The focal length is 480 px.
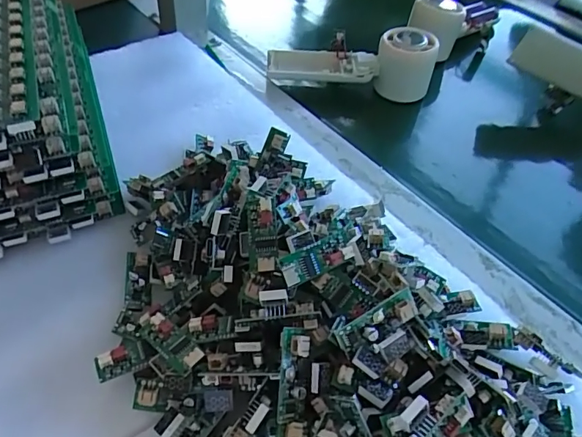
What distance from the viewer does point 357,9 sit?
2.624 feet

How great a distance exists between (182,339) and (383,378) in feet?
0.312

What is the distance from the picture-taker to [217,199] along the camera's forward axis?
0.255 meters

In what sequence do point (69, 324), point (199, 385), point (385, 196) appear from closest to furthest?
point (199, 385)
point (69, 324)
point (385, 196)

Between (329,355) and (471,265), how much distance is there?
0.170 meters

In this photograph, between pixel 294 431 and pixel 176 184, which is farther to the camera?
pixel 176 184

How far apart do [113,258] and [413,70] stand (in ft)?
1.087

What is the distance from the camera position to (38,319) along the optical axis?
0.890 ft

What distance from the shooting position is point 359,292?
22.0 centimetres

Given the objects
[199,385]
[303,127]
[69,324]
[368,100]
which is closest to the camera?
[199,385]

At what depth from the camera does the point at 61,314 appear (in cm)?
27.2

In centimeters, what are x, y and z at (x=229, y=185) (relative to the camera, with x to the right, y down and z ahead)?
(-3.3, -1.8, 26.0)

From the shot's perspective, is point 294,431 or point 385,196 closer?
point 294,431

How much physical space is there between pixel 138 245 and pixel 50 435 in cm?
11.2

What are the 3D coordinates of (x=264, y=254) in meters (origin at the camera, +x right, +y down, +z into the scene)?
(-0.013, 0.017, 0.231)

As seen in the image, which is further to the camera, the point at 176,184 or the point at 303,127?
the point at 303,127

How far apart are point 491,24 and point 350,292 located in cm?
51.1

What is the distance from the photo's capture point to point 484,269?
1.119ft

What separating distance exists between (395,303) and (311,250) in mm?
44

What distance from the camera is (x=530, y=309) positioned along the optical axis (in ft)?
1.054

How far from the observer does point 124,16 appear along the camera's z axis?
591mm

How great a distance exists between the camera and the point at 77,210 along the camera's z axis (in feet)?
0.961

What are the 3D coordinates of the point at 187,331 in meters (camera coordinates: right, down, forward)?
(-0.050, 0.055, 0.234)
